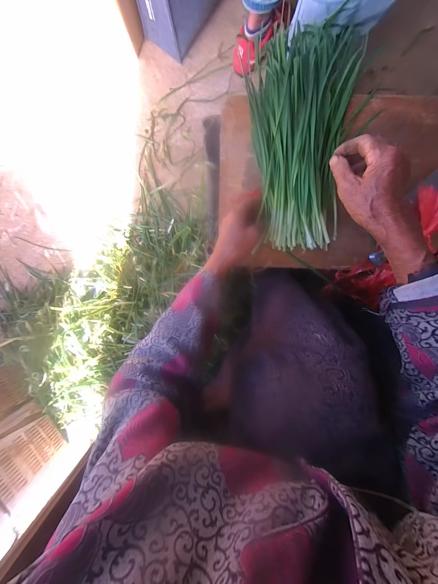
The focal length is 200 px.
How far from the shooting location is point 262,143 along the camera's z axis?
403 mm

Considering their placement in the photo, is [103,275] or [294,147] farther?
[103,275]

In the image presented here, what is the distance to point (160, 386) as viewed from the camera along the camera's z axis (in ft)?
0.943

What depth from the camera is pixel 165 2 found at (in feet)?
1.863

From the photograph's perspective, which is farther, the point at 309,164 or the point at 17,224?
the point at 17,224

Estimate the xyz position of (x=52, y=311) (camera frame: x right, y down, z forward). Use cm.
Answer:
(-54.8, 6.6, 66.4)

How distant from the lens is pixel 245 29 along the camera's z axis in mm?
588

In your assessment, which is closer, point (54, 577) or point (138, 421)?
point (54, 577)

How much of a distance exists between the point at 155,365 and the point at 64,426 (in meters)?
0.747

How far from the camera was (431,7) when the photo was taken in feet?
2.191

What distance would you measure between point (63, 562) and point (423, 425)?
0.351m

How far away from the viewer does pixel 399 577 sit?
0.374 feet

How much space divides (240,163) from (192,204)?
1.077 ft

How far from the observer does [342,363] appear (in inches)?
10.54

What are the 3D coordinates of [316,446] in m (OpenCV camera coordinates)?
(0.119, 0.189, 0.246)

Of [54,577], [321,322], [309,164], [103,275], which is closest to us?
[54,577]

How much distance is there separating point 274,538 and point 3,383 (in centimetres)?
99.6

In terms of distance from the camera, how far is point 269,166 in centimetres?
39.1

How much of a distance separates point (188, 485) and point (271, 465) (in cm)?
10.9

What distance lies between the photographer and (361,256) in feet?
1.394

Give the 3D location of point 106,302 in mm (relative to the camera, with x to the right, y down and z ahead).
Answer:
(-362, 35, 647)

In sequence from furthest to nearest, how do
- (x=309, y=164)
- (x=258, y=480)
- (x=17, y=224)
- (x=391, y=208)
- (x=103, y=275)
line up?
(x=17, y=224), (x=103, y=275), (x=309, y=164), (x=391, y=208), (x=258, y=480)

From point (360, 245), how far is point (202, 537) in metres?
0.498
